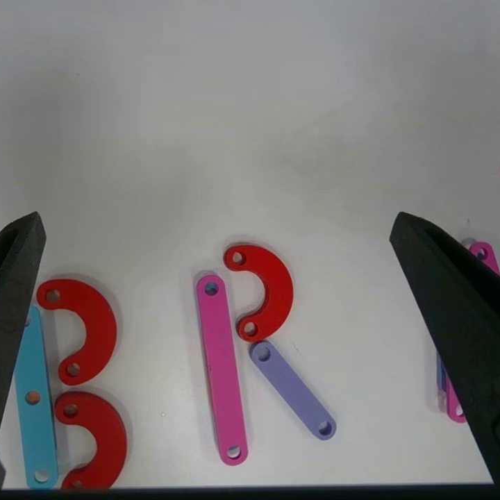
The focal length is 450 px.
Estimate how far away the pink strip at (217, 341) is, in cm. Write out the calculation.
Actual size ≈ 13.2 cm
Edges: (209, 275), (234, 464)
Size in pixels = √((234 - 209)² + (464 - 275)²) = 191 px
Distance from the camera = focal length × actual size / size in pixels = 450 × 13.2 / 191 = 31.1 cm
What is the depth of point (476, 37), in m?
0.358
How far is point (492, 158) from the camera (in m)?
0.354
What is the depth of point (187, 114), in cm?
32.2
